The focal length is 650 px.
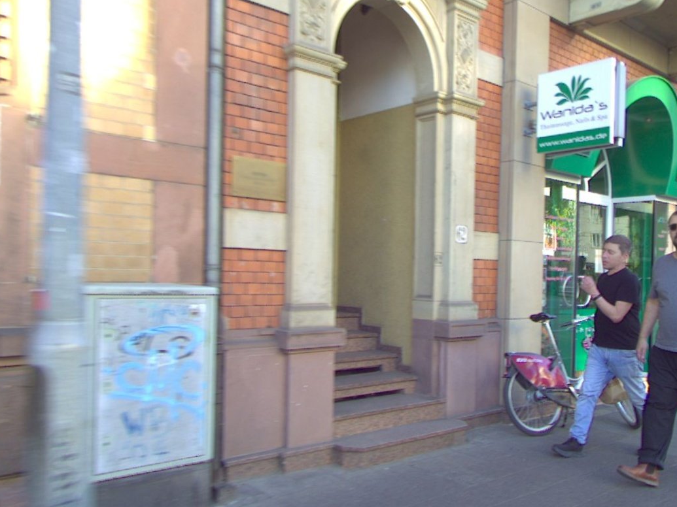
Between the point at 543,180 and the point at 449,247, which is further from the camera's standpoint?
the point at 543,180

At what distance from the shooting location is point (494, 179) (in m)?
6.21

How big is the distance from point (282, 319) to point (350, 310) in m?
1.86

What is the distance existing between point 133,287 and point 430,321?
301 centimetres

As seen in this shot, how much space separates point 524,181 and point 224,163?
126 inches

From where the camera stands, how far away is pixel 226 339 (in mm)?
4222

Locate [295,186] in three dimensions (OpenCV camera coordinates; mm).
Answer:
(-300, -451, 4576)

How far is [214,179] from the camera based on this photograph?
4.18 m

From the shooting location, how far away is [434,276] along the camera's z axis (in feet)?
18.6

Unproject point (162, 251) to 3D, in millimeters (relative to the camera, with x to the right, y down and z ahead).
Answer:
(-1082, -7, 3982)

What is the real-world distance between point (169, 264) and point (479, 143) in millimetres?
3257

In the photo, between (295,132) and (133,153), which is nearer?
(133,153)

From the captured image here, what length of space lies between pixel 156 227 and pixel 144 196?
0.18 meters

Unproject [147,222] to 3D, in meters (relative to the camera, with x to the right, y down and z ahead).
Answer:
(-1.15, -0.18, 3.92)

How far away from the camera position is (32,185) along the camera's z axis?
3482 millimetres

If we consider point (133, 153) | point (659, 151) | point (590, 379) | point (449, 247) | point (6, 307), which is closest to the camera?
point (6, 307)

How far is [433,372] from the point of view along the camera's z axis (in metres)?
5.64

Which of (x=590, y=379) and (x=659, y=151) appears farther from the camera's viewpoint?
(x=659, y=151)

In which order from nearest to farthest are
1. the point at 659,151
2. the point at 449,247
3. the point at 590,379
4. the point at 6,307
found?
1. the point at 6,307
2. the point at 590,379
3. the point at 449,247
4. the point at 659,151

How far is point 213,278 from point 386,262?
2.40 m

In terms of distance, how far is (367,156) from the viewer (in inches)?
253

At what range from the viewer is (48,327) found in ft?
11.3

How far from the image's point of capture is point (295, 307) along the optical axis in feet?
14.8
